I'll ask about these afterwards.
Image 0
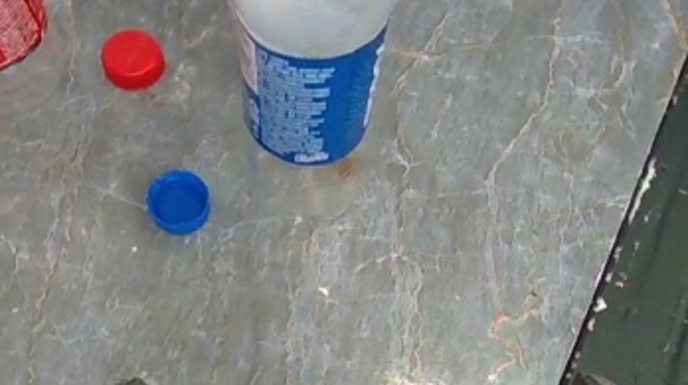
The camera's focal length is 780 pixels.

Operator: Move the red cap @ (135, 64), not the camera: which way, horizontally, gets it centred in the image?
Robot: right
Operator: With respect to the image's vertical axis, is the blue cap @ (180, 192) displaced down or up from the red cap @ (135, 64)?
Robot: down
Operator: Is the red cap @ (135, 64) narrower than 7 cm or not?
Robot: yes
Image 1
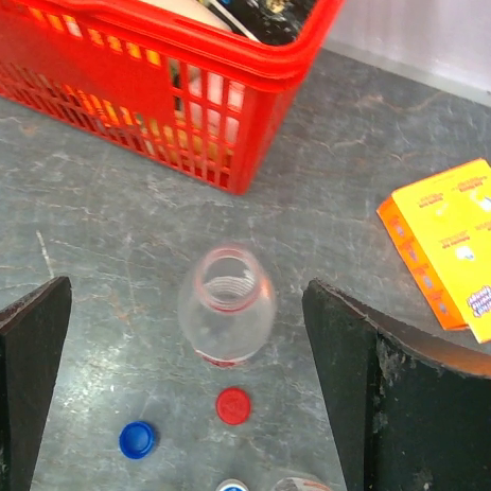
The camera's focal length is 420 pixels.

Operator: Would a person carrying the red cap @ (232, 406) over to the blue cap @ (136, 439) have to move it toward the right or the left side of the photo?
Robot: left
